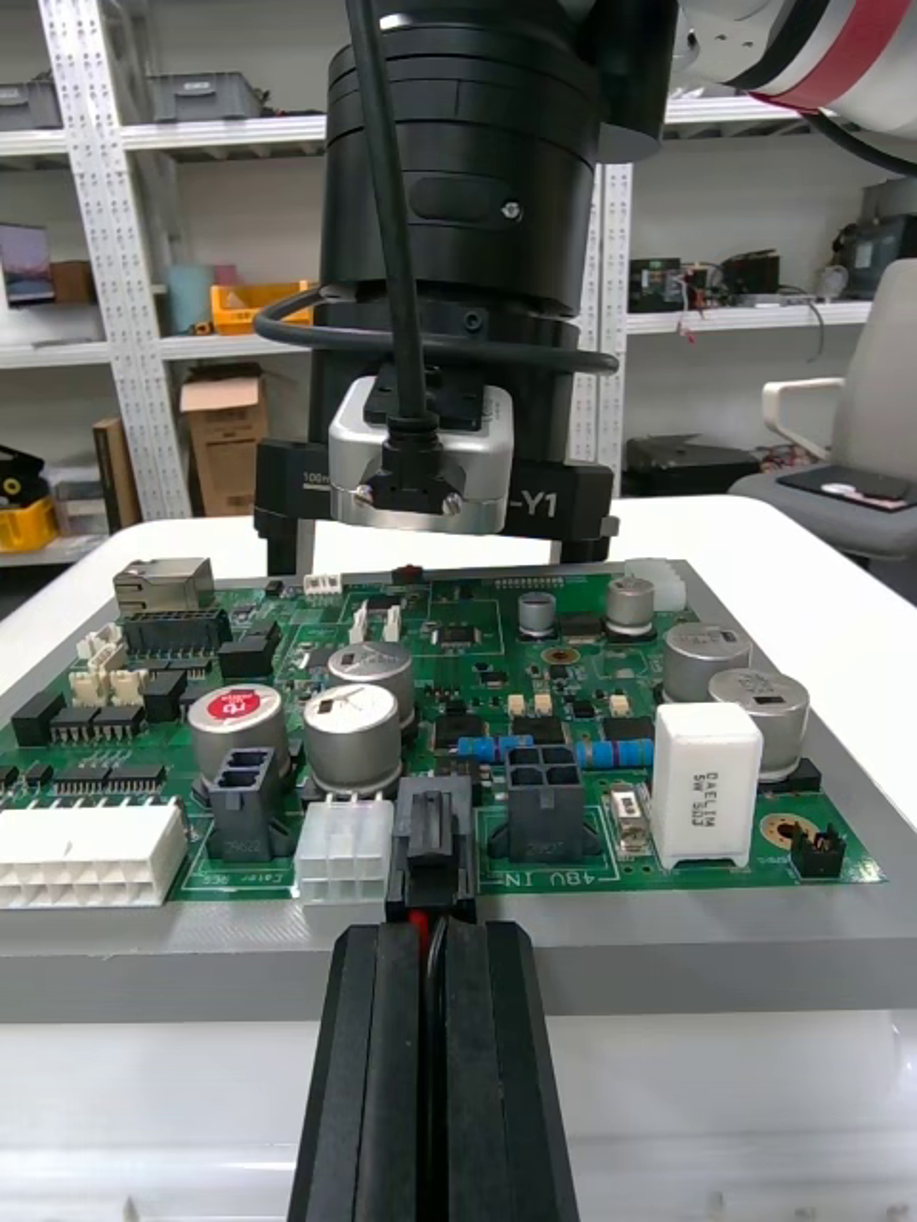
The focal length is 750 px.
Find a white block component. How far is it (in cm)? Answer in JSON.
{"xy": [705, 753], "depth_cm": 11.4}
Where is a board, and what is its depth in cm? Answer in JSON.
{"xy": [574, 707], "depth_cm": 17.4}
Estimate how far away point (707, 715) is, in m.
0.119
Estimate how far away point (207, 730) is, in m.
0.142
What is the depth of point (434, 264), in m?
0.212
